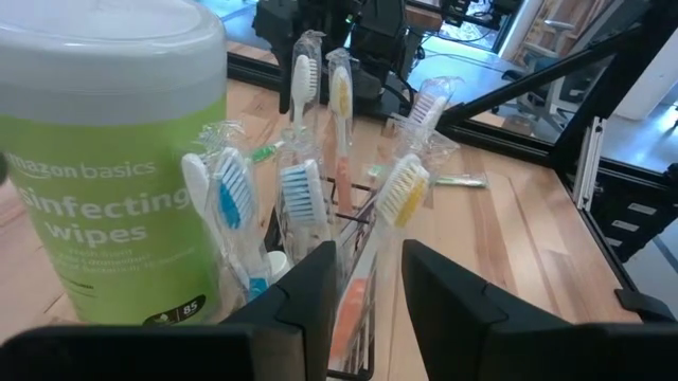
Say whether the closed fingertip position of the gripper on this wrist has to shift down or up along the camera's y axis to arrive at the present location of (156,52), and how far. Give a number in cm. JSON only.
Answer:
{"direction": "up", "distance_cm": 7.3}

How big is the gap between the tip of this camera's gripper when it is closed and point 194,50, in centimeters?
11.0

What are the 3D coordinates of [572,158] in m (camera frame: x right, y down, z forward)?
(0.393, -0.060, 0.577)

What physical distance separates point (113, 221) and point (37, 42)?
3.16 inches

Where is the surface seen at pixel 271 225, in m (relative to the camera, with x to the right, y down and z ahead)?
(-0.072, 0.034, 0.358)

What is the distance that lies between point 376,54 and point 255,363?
569mm

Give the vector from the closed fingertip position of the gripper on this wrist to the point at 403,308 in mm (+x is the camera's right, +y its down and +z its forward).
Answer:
(47, 87, 206)

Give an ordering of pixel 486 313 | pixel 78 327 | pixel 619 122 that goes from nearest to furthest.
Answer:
pixel 78 327 → pixel 486 313 → pixel 619 122

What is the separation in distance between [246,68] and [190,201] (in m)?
0.521

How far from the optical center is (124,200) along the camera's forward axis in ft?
0.516

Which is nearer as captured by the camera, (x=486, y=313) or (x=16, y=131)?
(x=486, y=313)

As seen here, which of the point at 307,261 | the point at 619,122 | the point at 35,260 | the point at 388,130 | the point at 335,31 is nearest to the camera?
the point at 307,261

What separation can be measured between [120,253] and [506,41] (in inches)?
172.48

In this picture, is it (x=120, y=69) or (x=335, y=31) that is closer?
(x=120, y=69)

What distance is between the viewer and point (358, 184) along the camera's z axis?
444 millimetres

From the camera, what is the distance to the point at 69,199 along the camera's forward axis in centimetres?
15.0

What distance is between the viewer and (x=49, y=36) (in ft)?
0.384

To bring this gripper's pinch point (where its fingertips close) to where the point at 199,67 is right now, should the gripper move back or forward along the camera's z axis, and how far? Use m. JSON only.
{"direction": "forward", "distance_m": 0.036}

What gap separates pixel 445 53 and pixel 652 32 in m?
3.523

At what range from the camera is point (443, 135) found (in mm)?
602

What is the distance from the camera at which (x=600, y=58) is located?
48.8cm

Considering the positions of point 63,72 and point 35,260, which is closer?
point 63,72

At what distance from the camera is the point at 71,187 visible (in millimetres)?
146

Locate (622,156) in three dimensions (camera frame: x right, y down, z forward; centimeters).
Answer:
(230.1, -30.9, 277.5)

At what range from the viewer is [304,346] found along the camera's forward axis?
5.6cm

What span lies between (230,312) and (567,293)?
35.1 centimetres

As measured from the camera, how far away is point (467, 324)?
0.210ft
